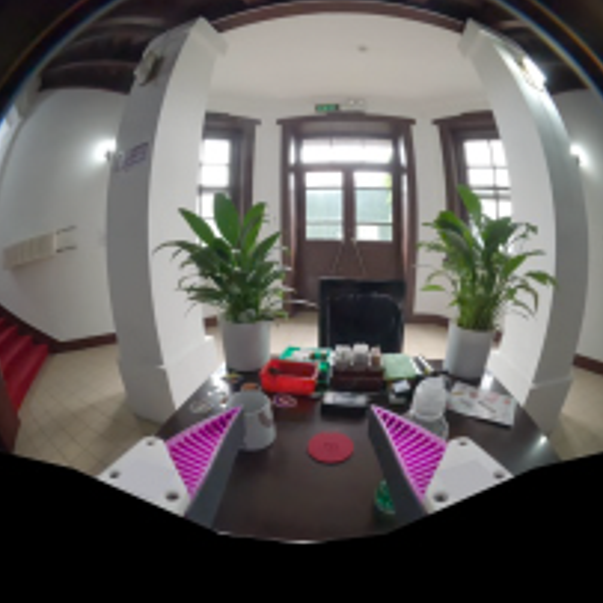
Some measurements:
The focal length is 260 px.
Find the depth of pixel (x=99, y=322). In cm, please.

255.1 centimeters

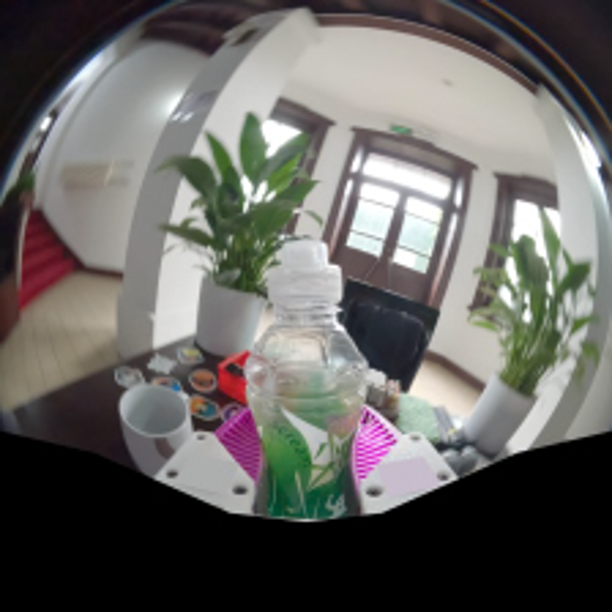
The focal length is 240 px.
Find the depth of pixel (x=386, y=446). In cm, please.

8.5 centimeters

